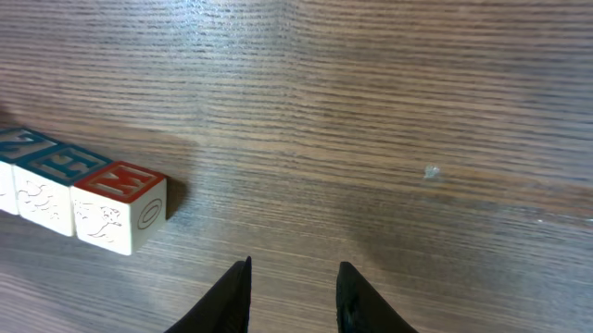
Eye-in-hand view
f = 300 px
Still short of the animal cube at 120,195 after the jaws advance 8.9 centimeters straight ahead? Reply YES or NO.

NO

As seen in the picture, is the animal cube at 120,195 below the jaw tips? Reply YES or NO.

NO

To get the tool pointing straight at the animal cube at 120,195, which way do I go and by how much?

left 7.7 centimeters / up 0.3 centimeters

